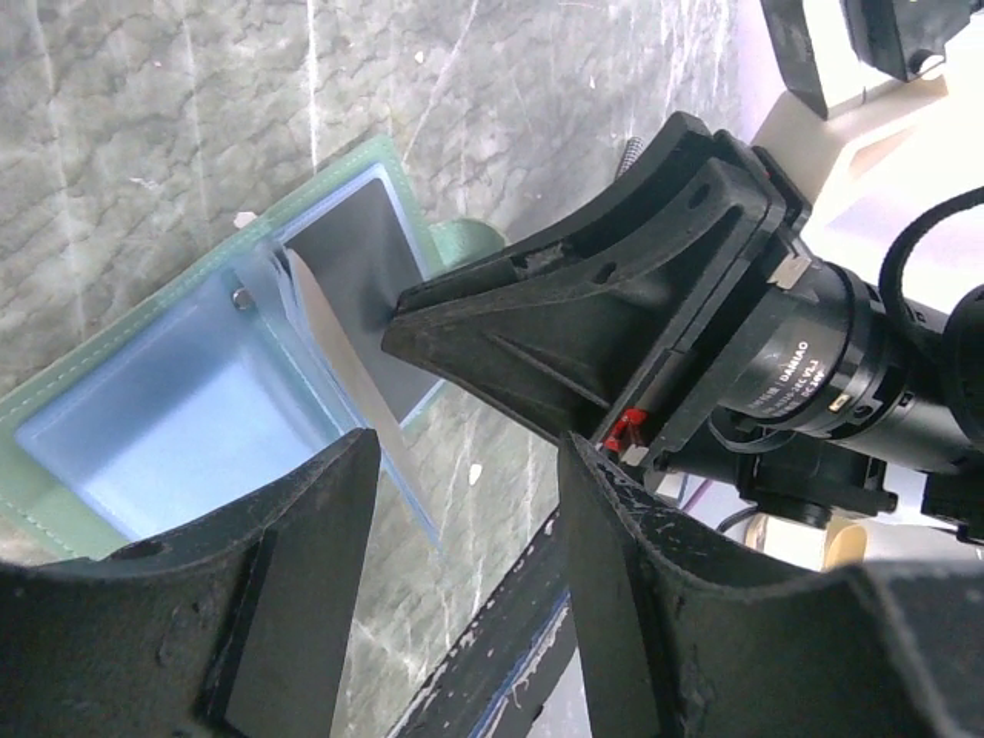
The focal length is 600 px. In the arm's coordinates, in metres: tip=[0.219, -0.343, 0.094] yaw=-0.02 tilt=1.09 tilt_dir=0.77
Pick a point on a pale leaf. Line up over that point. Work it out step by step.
Pale leaf: at (346, 369)
Spot straight below the gripper: (289, 401)
Error right in the picture ≈ 0.024 m
Error up in the picture ≈ 0.007 m
Picture right, in the arm's axes = (cos(yaw), sin(yaw)) = (cos(-0.02), sin(-0.02)) = (1.000, -0.020)
Picture up, in the arm's axes = (-sin(yaw), cos(yaw)) = (0.020, 1.000)
Move = error right · picture right + error up · picture up = 0.024 · (1.000, -0.020) + 0.007 · (0.020, 1.000) = (0.024, 0.007) m
New position = tip + move = (0.219, -0.343) + (0.024, 0.007) = (0.243, -0.336) m
Length of the move = √(0.024² + 0.007²) = 0.025 m
Already lined up (within 0.02 m)? 0.025 ≥ 0.02, so no
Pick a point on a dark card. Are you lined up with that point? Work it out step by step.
Dark card: at (354, 246)
Spot straight below the gripper: (289, 401)
Error right in the picture ≈ 0.027 m
Error up in the picture ≈ 0.051 m
Picture right, in the arm's axes = (cos(yaw), sin(yaw)) = (cos(-0.02), sin(-0.02)) = (1.000, -0.020)
Picture up, in the arm's axes = (-sin(yaw), cos(yaw)) = (0.020, 1.000)
Move = error right · picture right + error up · picture up = 0.027 · (1.000, -0.020) + 0.051 · (0.020, 1.000) = (0.028, 0.050) m
New position = tip + move = (0.219, -0.343) + (0.028, 0.050) = (0.247, -0.293) m
Length of the move = √(0.028² + 0.050²) = 0.057 m
Lined up (within 0.02 m)? 0.057 ≥ 0.02, so no
